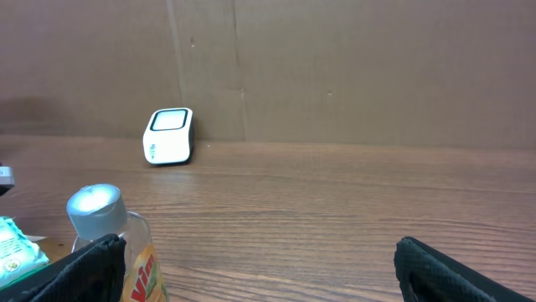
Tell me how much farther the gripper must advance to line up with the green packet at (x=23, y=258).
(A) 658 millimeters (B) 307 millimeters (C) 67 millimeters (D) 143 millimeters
D

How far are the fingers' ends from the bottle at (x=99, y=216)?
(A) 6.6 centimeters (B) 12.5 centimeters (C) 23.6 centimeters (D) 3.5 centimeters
B

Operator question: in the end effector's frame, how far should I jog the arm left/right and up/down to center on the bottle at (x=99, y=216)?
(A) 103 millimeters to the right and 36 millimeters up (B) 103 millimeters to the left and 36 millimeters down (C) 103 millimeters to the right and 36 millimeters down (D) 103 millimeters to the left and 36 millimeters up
B

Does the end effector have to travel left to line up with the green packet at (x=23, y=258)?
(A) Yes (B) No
A

